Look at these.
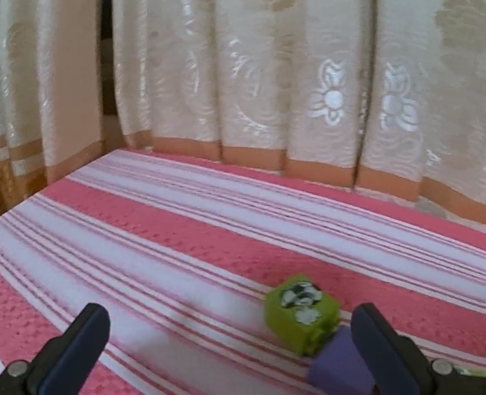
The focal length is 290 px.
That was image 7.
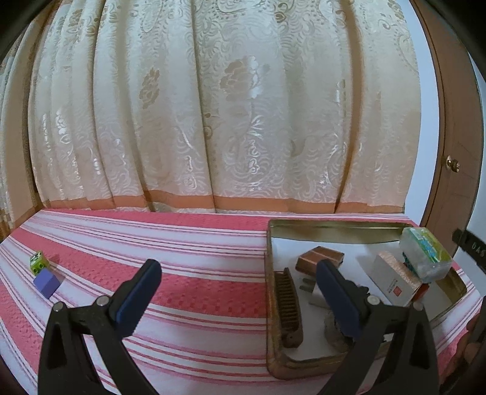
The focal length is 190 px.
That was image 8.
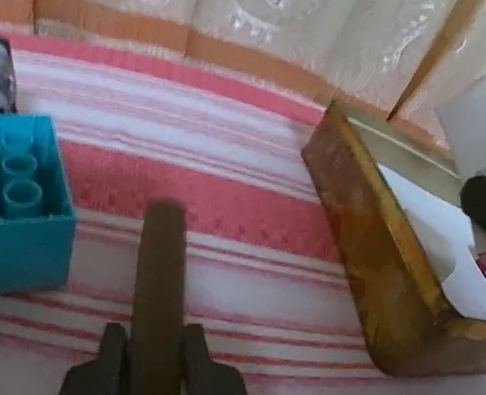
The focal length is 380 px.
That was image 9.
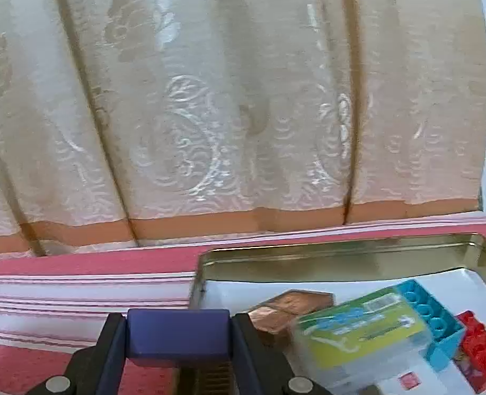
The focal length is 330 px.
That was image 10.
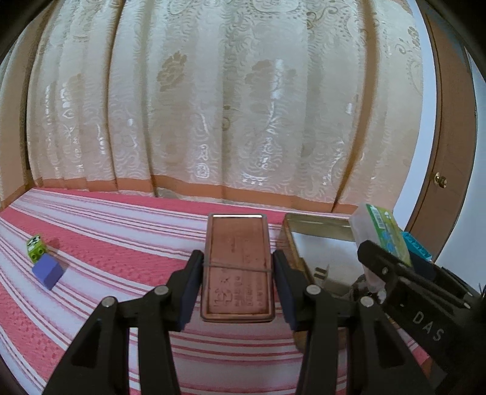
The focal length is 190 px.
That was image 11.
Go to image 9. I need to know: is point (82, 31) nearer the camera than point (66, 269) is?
Nope
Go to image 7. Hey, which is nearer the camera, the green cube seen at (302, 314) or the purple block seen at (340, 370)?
The purple block
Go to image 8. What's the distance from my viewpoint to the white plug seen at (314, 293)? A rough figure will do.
17 centimeters
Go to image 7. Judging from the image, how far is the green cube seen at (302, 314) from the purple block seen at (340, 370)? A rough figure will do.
4 centimeters
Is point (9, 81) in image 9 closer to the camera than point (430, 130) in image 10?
Yep
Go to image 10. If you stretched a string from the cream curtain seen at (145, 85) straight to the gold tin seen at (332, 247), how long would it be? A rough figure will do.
25 centimeters
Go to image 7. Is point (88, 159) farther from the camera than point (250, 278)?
Yep
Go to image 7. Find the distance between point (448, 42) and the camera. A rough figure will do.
26 centimeters
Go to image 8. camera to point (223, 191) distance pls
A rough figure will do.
38 centimeters
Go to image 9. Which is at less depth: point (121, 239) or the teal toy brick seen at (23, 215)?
The teal toy brick seen at (23, 215)
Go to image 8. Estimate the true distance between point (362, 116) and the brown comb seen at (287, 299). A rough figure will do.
34 centimeters
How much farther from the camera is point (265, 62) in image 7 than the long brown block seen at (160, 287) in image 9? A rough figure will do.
23 centimeters
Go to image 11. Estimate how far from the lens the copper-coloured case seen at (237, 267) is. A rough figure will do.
11 centimeters
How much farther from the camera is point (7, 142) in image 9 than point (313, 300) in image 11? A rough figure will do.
5 centimeters
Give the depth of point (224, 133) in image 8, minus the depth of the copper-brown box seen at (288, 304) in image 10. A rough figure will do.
9 centimeters
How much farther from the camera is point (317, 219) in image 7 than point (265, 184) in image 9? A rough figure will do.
6 centimeters
